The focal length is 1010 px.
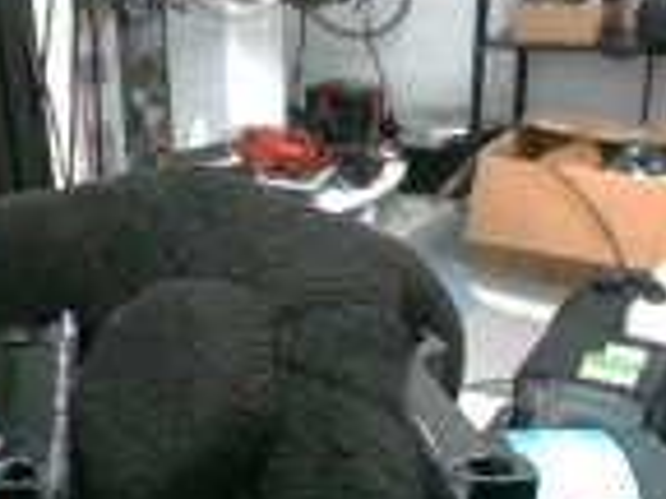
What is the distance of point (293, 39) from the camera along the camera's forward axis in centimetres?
321.8

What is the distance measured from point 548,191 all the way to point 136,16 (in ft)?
3.97

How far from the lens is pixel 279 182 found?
2746mm

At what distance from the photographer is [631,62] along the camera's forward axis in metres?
3.07

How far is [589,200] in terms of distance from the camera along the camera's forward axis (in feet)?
7.93

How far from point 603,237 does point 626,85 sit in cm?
82.4

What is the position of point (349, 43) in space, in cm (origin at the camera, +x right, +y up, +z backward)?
(3.1, 63.8, -330.6)

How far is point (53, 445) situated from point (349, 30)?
3282 mm

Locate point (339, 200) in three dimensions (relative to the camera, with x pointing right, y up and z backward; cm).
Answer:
(0.5, 12.5, -274.5)

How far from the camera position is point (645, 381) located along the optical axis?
4.592 feet

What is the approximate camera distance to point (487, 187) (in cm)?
255.2

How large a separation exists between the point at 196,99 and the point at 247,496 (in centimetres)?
286.5

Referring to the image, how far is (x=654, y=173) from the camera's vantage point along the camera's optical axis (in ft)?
7.96

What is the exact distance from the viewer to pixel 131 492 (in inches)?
3.27

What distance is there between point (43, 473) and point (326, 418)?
2.6 centimetres

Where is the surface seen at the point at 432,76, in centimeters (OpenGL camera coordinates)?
(27.6, 51.6, -323.2)

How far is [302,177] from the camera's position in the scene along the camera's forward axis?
108.44 inches
